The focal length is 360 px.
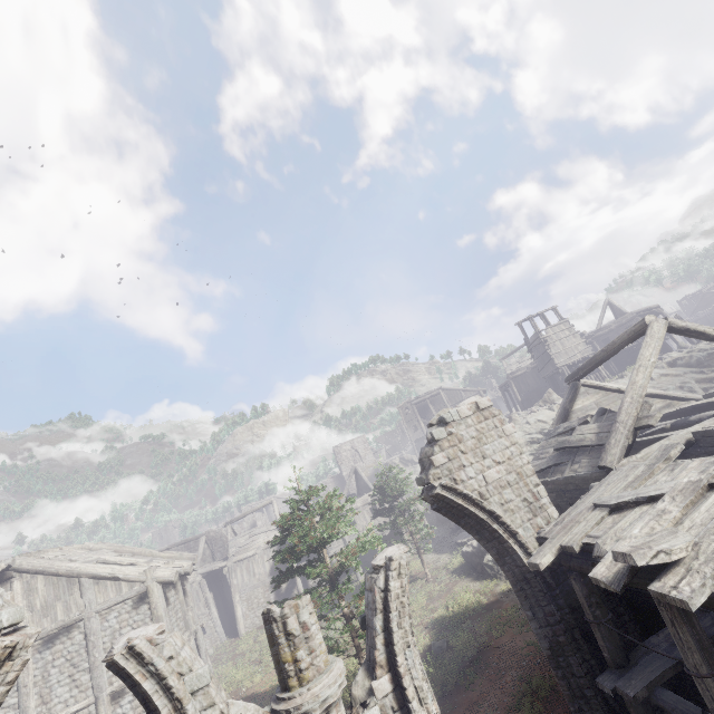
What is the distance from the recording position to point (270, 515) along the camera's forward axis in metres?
79.6

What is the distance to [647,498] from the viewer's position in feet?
20.6

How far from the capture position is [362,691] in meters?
6.82

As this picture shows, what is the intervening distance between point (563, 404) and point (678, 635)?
10.0 m

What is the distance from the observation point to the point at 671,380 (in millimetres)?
23688

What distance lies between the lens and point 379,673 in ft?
22.3

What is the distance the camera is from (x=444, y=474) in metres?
9.05

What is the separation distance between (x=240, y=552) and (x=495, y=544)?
94.4 feet

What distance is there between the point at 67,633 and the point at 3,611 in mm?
12450

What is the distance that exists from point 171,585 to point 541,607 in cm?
1648

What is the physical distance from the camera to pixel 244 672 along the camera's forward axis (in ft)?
70.2

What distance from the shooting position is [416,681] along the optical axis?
6809 millimetres

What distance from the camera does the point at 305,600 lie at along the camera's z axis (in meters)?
7.09

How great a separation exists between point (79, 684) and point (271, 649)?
13441 millimetres

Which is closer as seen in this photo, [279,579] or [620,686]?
[620,686]

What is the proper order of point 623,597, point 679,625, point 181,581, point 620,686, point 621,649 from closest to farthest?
point 679,625 < point 620,686 < point 621,649 < point 623,597 < point 181,581

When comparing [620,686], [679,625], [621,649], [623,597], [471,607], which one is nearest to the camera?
[679,625]

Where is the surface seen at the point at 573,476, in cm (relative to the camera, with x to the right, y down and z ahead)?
(609, 337, 1002)

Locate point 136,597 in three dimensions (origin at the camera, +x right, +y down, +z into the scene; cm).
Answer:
(-933, 1018, 1511)

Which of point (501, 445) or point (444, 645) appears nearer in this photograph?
point (501, 445)

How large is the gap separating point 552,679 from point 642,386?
921 cm

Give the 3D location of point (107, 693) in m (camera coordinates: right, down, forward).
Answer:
(-9.52, 12.84, 13.63)

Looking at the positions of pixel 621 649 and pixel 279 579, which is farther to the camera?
pixel 279 579
